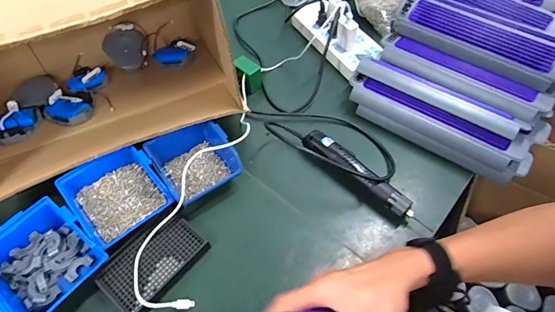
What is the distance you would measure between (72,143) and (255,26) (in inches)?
17.76

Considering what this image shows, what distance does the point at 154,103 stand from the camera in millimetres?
653

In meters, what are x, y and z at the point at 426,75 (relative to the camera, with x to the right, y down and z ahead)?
(0.275, -0.149, 0.660)

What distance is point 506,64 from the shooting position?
0.623 meters

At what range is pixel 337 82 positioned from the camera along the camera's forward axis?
29.69 inches

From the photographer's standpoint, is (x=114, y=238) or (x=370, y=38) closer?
(x=114, y=238)

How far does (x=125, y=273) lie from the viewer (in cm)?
49.6

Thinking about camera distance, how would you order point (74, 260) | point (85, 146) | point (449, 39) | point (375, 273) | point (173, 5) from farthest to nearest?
point (173, 5)
point (449, 39)
point (85, 146)
point (74, 260)
point (375, 273)

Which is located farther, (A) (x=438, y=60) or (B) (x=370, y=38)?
(B) (x=370, y=38)

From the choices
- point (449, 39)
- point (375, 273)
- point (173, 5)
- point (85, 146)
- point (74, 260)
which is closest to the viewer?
point (375, 273)

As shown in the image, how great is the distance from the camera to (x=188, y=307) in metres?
0.476

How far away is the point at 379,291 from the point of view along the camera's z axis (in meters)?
0.344

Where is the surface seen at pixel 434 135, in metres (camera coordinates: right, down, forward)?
(0.267, -0.035, 0.608)

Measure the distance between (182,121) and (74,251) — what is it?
9.55 inches

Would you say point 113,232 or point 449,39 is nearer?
point 113,232

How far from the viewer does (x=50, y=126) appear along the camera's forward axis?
0.622 m

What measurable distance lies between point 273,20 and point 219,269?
0.588m

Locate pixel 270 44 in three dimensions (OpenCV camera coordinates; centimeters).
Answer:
(-1.6, -24.9, 80.4)

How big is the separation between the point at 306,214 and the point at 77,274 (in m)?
0.333

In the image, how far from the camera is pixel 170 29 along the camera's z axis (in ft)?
2.405

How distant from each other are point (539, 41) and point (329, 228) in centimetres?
49.8

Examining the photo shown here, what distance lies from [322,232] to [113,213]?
31.0cm

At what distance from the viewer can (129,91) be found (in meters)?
0.686
